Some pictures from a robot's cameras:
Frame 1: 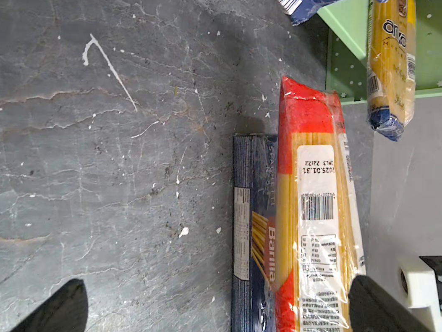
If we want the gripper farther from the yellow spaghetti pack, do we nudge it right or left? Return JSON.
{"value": "left"}

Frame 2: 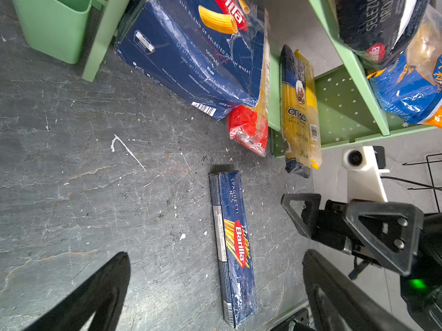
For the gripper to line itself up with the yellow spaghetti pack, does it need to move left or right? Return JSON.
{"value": "right"}

